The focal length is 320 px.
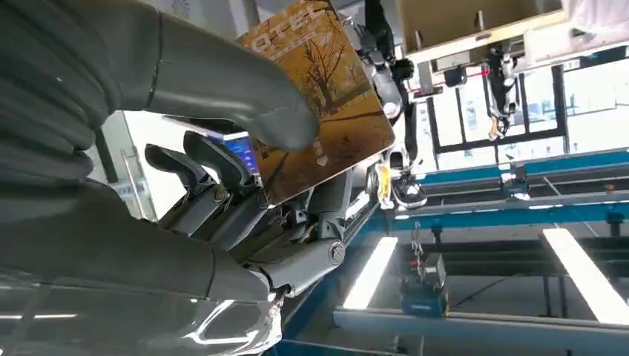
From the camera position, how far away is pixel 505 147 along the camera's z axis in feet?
23.272

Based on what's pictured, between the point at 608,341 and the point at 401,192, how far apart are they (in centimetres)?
140.9

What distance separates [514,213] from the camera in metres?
3.940

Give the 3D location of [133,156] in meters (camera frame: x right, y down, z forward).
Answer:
(-1.705, -0.232, 2.993)

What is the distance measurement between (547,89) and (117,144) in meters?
7.706

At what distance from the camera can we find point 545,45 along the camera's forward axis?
2.306 m

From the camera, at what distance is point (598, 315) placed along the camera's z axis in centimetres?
199.2

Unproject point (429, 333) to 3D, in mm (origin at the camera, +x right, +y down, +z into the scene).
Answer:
(822, 1092, 2281)

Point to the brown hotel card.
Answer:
(319, 104)

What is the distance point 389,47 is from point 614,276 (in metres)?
2.833

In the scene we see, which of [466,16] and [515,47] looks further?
[515,47]

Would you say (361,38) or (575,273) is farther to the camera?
(575,273)

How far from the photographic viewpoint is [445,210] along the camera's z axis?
4336 millimetres

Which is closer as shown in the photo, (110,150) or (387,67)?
(387,67)

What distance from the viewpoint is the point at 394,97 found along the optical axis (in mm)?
1704

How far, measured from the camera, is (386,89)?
170.0cm

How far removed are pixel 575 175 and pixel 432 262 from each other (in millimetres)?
5129

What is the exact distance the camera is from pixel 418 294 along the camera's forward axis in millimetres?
2117
